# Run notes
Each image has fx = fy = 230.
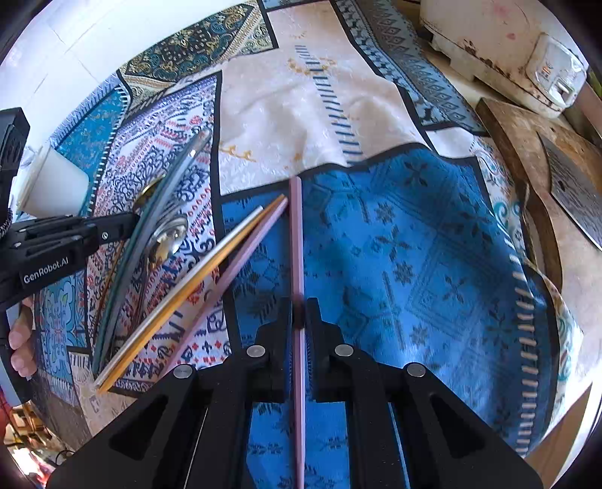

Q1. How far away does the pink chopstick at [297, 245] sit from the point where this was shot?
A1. approx. 5.3 inches

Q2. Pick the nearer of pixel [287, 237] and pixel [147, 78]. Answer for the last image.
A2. pixel [287, 237]

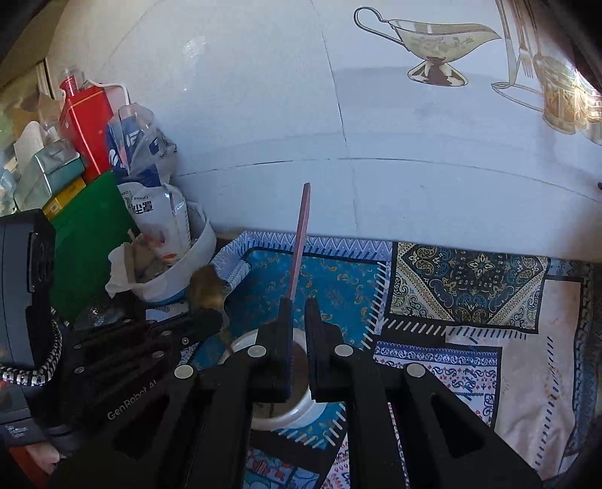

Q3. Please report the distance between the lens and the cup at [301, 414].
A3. approx. 5.4 inches

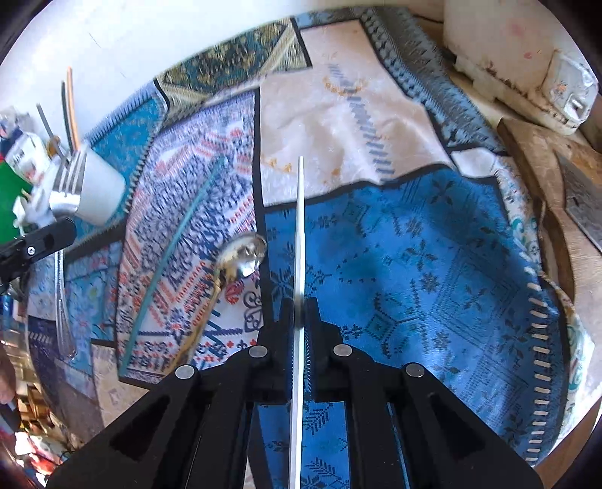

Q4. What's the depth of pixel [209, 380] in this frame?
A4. approx. 2.6 inches

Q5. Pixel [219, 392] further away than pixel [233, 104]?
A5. no

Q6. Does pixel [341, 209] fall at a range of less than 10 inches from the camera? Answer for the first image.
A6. yes

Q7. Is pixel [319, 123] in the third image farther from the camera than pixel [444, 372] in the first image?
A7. yes

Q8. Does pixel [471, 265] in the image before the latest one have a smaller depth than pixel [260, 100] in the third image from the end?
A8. no

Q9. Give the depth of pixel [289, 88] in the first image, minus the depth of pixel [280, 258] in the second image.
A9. -7.7 inches

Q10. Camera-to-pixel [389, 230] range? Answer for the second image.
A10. approx. 10.8 inches

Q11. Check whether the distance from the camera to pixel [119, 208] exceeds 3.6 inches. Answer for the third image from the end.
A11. yes

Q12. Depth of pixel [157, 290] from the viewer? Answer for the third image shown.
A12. approx. 6.9 inches

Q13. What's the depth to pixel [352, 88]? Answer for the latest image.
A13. approx. 8.0 inches

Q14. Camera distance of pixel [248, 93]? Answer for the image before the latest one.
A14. approx. 8.5 inches

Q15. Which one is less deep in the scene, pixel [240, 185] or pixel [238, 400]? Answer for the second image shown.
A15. pixel [238, 400]

